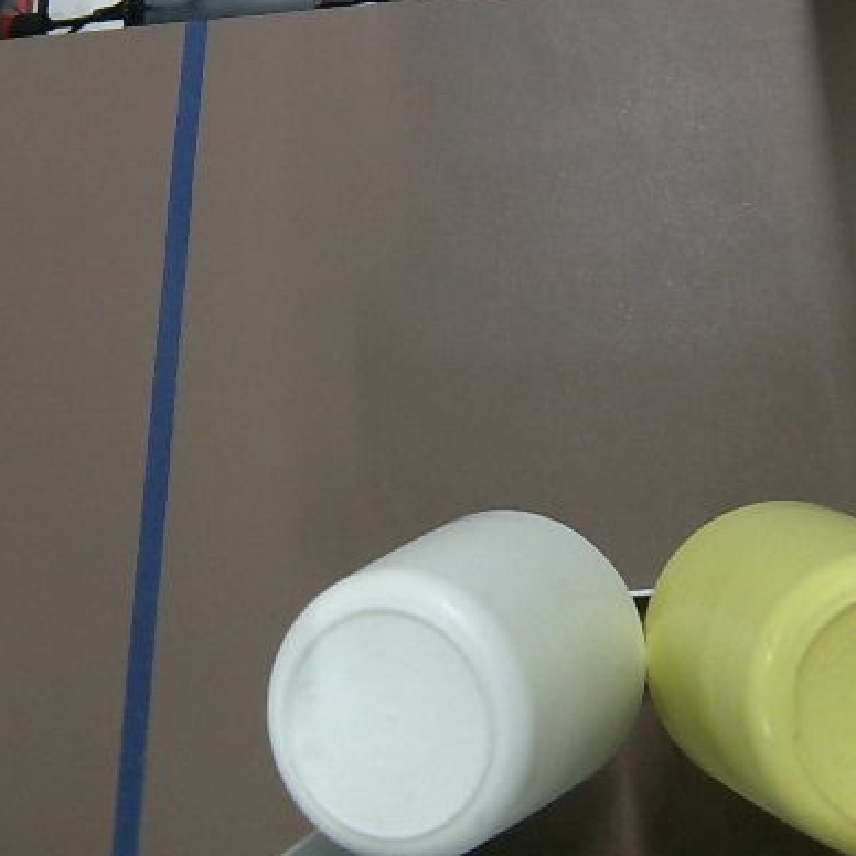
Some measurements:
true width of the white cup at (459, 680) - 5.8 cm.
measured depth of the white cup at (459, 680) - 19.7 cm.
